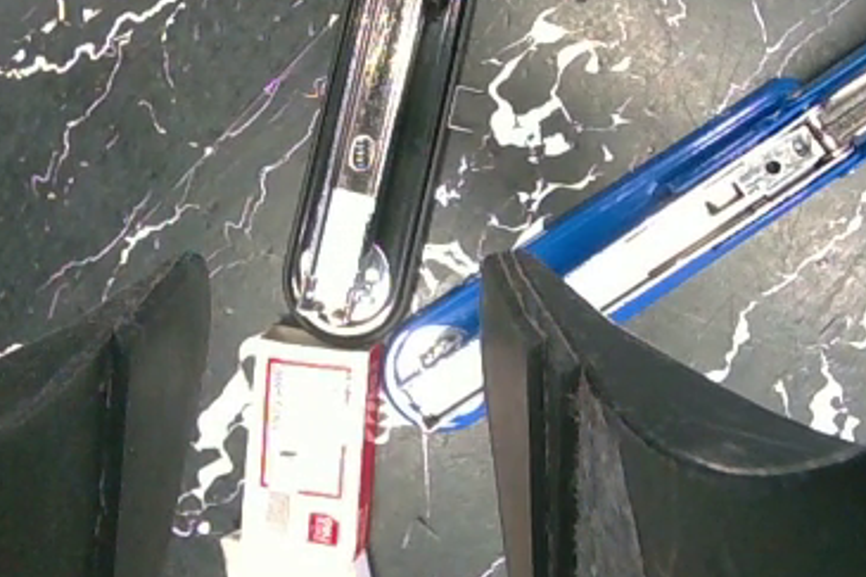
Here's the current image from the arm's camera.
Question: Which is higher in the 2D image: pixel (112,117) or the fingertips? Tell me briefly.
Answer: Pixel (112,117) is higher in the 2D image.

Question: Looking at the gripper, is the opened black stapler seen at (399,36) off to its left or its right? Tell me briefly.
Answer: Right, as far as I can tell.

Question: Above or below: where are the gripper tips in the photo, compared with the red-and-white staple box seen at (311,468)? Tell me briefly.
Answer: In the photo, the gripper tips are above the red-and-white staple box seen at (311,468).

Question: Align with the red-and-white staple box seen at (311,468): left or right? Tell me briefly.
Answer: Easy: left.

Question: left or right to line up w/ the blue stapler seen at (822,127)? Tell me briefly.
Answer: From what I can see, right.

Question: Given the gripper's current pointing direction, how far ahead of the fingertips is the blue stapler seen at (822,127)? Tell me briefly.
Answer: 79 millimetres ahead.

